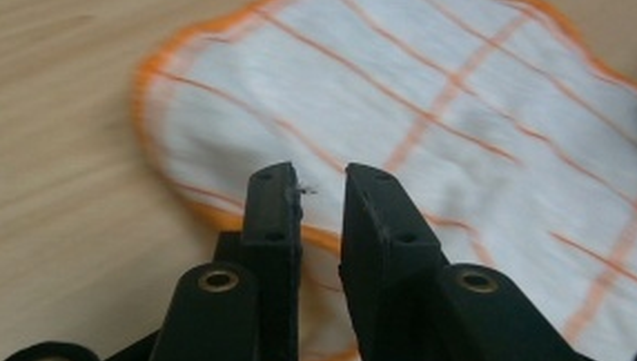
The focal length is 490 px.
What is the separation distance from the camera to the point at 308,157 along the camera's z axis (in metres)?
0.190

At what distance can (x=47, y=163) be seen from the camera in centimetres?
15.9

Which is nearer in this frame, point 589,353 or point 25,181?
point 25,181

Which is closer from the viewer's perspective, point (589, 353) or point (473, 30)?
point (589, 353)

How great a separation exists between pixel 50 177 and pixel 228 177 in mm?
61

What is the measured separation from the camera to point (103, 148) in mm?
168

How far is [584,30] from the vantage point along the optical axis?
29.8 cm

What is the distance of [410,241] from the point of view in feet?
0.265

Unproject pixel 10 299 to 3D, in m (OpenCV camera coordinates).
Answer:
(-0.090, 0.035, 0.132)

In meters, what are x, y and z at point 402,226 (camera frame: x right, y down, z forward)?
(0.014, 0.008, 0.083)

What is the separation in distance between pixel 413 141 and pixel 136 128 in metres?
0.112

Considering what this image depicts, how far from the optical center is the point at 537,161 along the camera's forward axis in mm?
220

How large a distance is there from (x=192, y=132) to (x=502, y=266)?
0.403 feet

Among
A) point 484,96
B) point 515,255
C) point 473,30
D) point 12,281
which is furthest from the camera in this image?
point 473,30

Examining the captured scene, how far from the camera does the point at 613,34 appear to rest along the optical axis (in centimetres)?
30.3

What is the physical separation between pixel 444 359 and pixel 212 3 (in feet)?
0.667

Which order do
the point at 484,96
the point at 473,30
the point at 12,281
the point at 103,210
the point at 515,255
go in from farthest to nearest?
the point at 473,30, the point at 484,96, the point at 515,255, the point at 103,210, the point at 12,281

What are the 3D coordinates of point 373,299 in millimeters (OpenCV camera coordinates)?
(9, 20, 81)

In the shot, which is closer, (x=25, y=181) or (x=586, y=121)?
(x=25, y=181)

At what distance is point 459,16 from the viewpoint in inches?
10.74

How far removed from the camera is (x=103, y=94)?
18.2 cm

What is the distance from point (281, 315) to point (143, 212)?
9.9 cm

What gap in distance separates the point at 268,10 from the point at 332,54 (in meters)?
0.040
